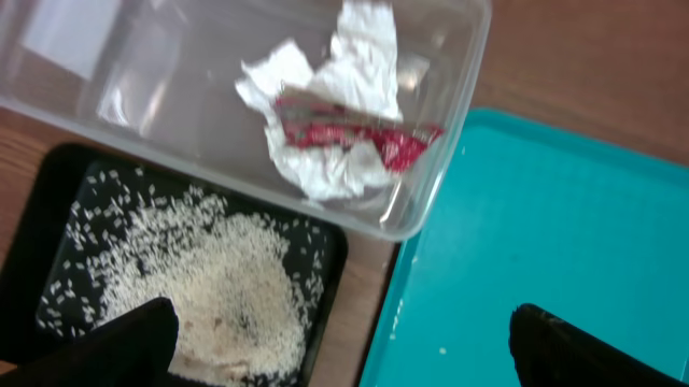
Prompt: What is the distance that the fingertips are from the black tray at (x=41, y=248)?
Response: Distance from the fingertips to the black tray: 358 millimetres.

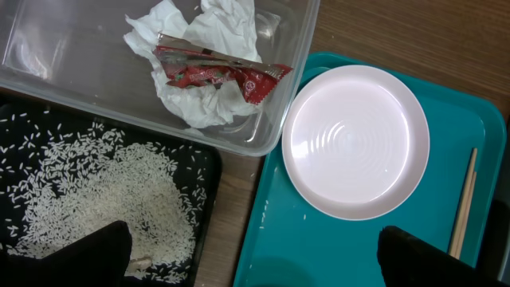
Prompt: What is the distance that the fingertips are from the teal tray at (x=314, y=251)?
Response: Distance from the fingertips to the teal tray at (x=314, y=251): 264 millimetres.

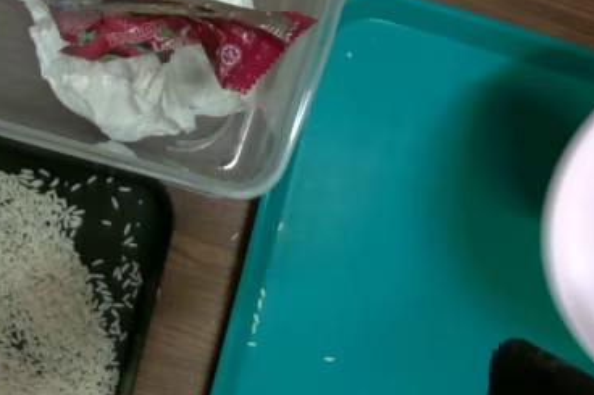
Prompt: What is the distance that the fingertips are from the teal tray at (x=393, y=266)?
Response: Distance from the fingertips to the teal tray: 253 millimetres.

